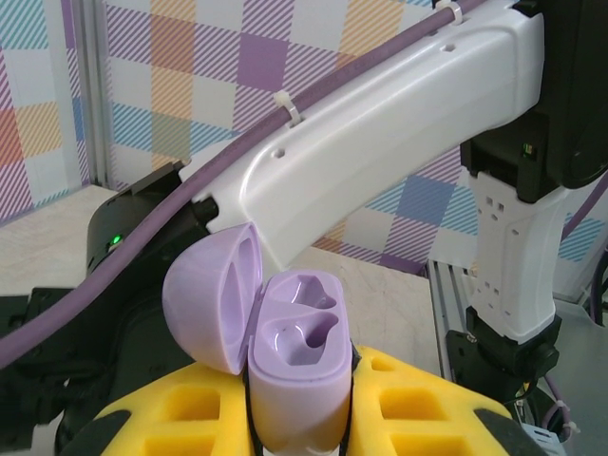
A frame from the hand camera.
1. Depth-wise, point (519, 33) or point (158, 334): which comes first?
Point (158, 334)
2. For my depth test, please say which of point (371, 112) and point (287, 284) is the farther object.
Point (371, 112)
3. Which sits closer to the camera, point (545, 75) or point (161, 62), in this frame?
Point (545, 75)
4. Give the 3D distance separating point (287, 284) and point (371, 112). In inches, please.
4.0 in
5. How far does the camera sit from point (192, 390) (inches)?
2.7 in
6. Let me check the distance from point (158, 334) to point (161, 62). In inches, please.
27.9 in
